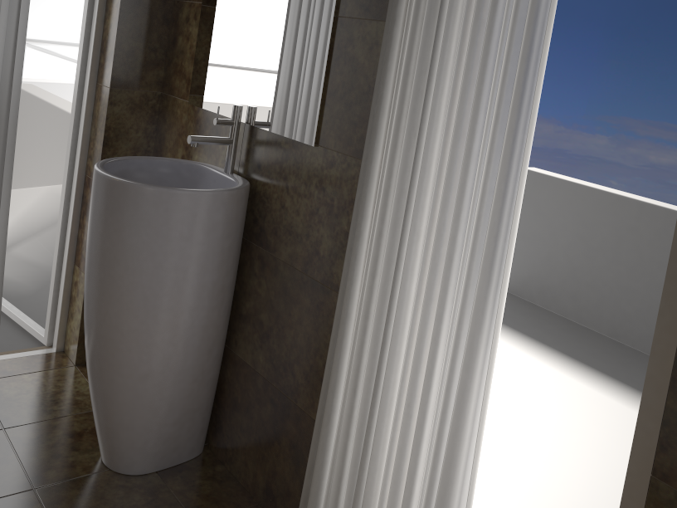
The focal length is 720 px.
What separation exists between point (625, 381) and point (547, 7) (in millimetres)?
2698

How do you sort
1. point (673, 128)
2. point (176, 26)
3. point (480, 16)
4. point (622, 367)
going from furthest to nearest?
1. point (673, 128)
2. point (622, 367)
3. point (176, 26)
4. point (480, 16)

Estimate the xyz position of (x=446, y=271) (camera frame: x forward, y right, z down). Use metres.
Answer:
(1.57, 0.23, 0.04)

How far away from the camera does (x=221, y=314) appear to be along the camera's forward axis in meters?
2.20

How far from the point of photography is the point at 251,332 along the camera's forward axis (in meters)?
2.26

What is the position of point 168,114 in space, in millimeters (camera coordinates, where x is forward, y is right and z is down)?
(2664, -643, -519)

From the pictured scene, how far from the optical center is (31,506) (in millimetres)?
2114

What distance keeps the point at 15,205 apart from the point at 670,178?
14138 mm

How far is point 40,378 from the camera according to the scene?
275 cm

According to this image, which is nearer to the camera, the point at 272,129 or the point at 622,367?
the point at 272,129

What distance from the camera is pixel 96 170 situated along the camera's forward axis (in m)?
2.03

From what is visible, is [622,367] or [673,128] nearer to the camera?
[622,367]

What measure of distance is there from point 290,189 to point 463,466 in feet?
2.85

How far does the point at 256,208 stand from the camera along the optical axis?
2214mm

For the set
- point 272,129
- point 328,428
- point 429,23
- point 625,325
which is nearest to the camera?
point 429,23

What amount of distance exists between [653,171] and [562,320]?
11729mm

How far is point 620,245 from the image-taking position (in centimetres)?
406

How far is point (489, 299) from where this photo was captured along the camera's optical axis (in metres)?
1.50

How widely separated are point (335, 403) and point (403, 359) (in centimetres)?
25

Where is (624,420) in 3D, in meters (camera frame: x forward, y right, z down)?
(3.22, 1.21, 0.69)

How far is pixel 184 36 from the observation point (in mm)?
2544

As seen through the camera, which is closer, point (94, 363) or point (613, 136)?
point (94, 363)

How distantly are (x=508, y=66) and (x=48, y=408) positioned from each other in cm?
197
